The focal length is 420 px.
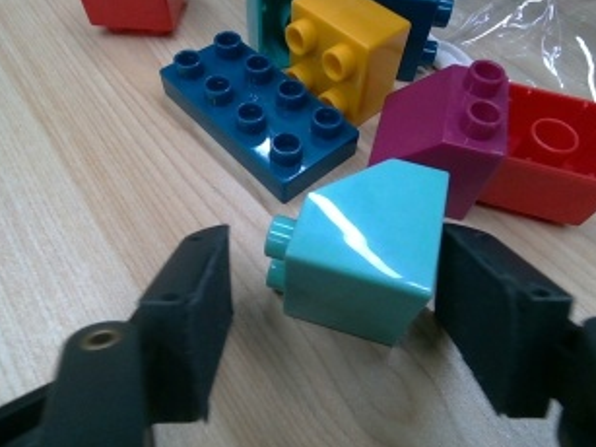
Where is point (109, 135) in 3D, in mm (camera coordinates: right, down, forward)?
(-61, -29, 137)

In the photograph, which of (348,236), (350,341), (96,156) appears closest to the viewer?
(348,236)

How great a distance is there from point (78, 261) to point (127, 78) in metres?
0.073

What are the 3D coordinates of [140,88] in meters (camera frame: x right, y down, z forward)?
(-0.056, -0.048, 0.149)

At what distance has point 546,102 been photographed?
121mm

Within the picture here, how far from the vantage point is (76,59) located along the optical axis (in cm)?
15.6

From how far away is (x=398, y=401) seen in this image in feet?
0.321

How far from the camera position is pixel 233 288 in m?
0.111

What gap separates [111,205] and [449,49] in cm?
13.3

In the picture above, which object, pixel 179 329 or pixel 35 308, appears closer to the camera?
pixel 179 329

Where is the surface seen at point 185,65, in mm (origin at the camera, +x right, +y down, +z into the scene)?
(-37, -52, 139)

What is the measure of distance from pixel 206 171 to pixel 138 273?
0.037 m

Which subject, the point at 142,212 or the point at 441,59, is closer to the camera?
the point at 142,212

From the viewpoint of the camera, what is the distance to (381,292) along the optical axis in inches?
3.27

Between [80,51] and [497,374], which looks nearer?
[497,374]

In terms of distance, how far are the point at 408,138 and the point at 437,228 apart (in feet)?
0.147

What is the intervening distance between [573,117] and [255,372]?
4.47 inches

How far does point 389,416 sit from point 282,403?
0.025 meters

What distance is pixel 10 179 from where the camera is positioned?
4.96 inches

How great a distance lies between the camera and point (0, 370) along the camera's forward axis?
0.097m

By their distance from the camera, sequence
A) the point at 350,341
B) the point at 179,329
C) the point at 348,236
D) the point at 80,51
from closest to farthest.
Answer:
the point at 179,329 < the point at 348,236 < the point at 350,341 < the point at 80,51

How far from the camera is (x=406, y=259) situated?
81mm

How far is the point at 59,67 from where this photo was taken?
15.3cm
